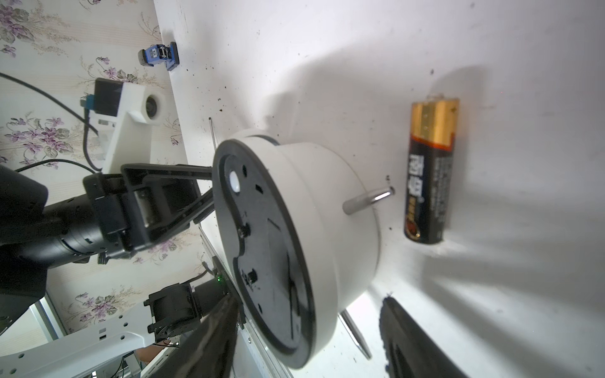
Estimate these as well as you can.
Input: What is the depth value of the spot at (535,186)? Round it.
Output: 6 cm
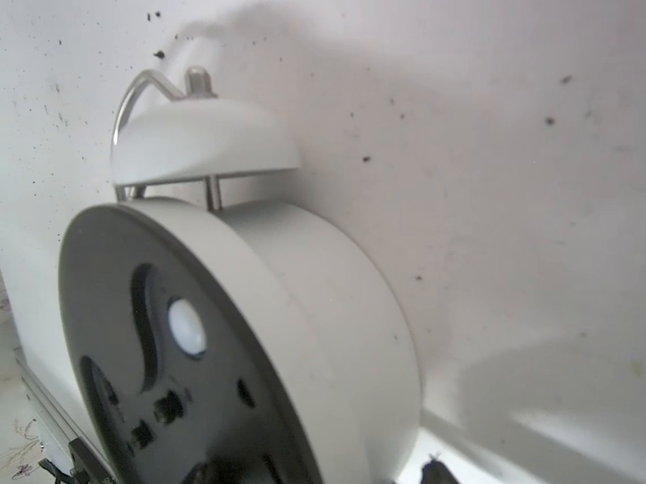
Input: What is the depth value of the spot at (118,343)? Round it.
Output: 10 cm
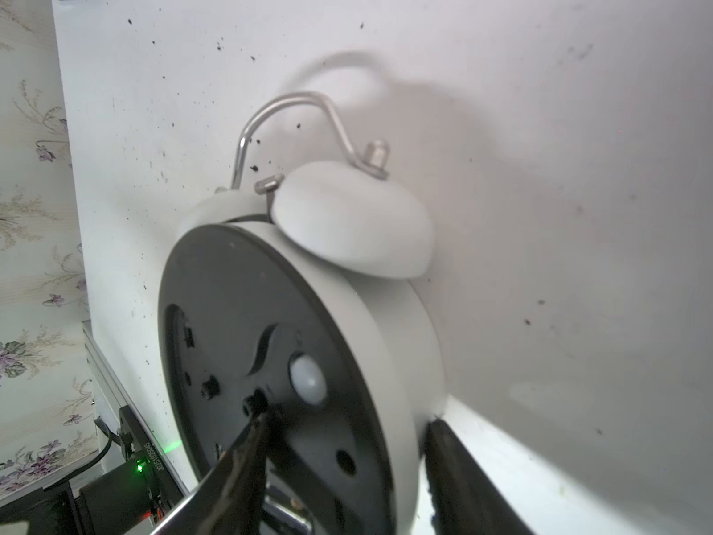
Input: What is the depth value of the spot at (375,485)? Round it.
Output: 7 cm
